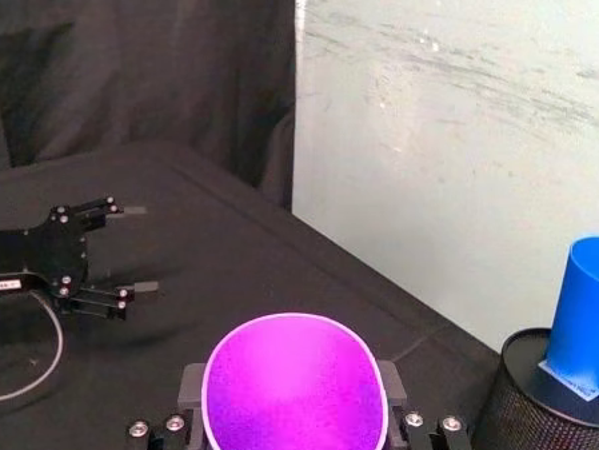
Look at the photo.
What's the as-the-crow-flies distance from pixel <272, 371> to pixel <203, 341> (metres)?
0.331m.
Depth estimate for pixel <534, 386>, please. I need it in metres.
0.342m.
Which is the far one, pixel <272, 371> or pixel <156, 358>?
Pixel <156, 358>.
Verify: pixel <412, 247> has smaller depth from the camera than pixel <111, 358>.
No.
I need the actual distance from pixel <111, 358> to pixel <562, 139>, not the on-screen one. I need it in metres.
0.576m.
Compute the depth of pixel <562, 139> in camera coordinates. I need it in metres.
0.668m.
